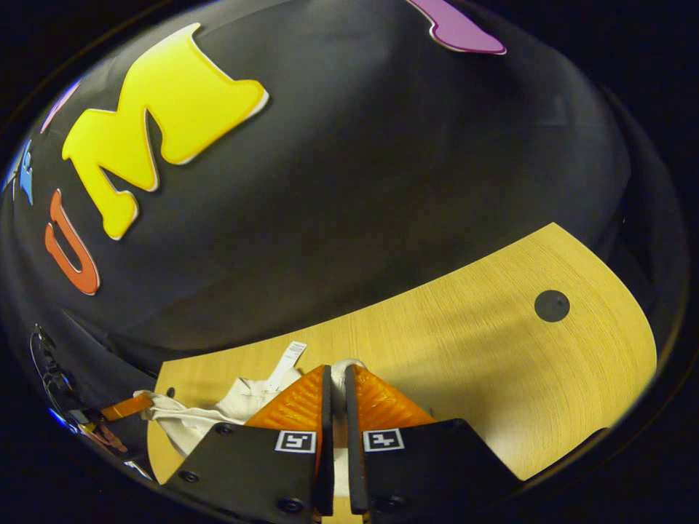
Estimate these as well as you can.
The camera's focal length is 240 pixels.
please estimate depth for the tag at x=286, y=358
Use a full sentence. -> The camera is separated from the tag at x=286, y=358 by 36.7 cm.
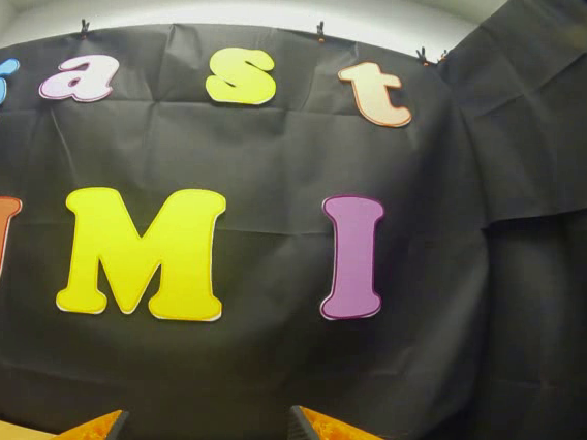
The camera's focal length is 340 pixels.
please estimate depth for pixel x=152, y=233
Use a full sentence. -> The camera is separated from pixel x=152, y=233 by 64.3 cm.
